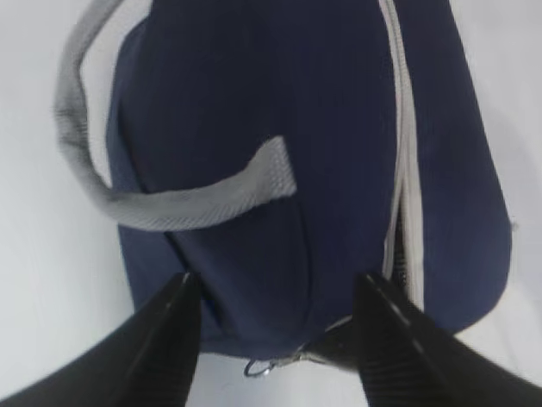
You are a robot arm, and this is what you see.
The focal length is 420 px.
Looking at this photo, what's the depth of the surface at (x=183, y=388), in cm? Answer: 10.3 centimeters
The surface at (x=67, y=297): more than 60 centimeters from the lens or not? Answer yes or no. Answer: no
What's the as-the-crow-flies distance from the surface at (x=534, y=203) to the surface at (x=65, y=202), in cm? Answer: 49.5 centimeters
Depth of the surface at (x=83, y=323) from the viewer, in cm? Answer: 28.5 centimeters
